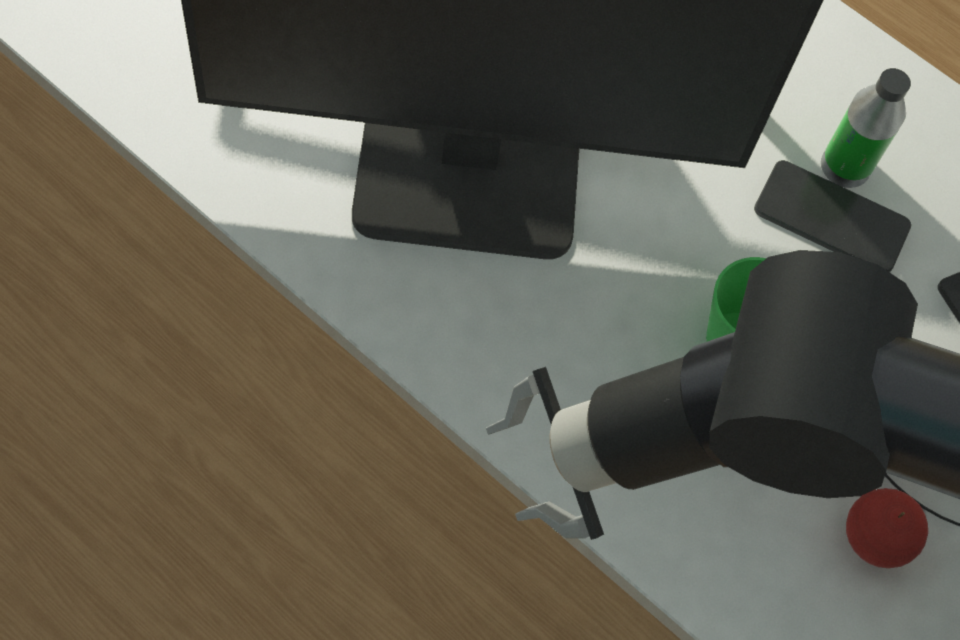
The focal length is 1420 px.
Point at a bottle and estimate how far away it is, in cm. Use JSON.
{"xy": [866, 130], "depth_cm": 137.4}
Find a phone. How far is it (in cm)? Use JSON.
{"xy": [832, 215], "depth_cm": 143.6}
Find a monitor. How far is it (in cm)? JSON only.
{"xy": [498, 90], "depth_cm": 128.6}
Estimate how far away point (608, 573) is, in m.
1.285
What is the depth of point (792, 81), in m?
1.516
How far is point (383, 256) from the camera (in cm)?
138.4
